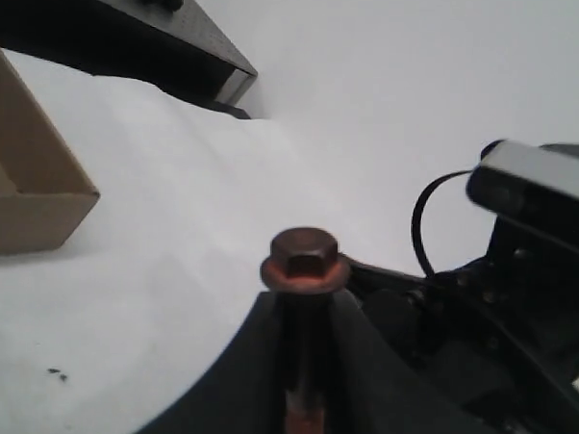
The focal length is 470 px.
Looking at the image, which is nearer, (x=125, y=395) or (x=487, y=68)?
(x=125, y=395)

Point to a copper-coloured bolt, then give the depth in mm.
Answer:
(306, 263), 98 mm

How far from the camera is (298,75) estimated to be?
799 millimetres

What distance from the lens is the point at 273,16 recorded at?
81.6 cm

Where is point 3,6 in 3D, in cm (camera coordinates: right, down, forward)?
(-27.7, -20.4, 46.0)

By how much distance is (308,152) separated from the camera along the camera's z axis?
0.794m

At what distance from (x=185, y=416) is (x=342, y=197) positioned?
0.706 m

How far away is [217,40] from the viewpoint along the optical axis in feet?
2.599

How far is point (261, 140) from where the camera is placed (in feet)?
2.472

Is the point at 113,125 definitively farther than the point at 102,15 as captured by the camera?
No

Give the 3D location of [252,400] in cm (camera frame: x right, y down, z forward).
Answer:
(-0.5, 2.7, 7.3)

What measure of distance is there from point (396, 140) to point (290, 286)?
0.655m

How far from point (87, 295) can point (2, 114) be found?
0.137 metres

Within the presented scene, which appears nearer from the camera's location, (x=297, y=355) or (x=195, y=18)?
(x=297, y=355)

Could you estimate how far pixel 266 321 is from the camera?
98mm

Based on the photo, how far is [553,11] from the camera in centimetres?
61.3

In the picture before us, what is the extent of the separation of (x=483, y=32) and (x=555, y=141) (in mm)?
181

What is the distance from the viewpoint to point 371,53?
73.2 cm
